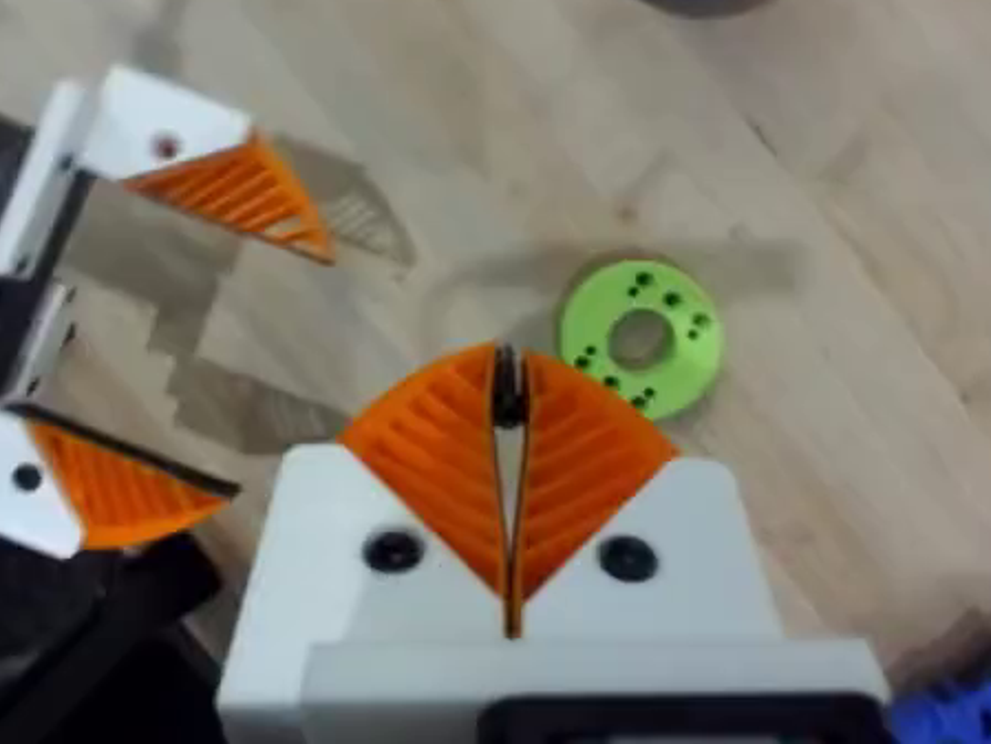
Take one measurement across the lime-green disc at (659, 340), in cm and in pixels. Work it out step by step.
Real size ≈ 9.0 cm
Edge pixels: (579, 286), (714, 377)
Size in the image = √((714 - 579)² + (377 - 286)²) = 163 px
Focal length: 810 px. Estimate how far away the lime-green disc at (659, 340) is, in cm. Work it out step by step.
Depth = focal length × real size / size in the image = 810 × 9.0 / 163 = 44.7 cm
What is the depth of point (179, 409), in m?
0.478
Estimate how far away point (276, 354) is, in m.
0.472
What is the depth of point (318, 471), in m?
0.138
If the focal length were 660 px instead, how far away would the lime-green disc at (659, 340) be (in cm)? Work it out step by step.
Depth = focal length × real size / size in the image = 660 × 9.0 / 163 = 36.4 cm
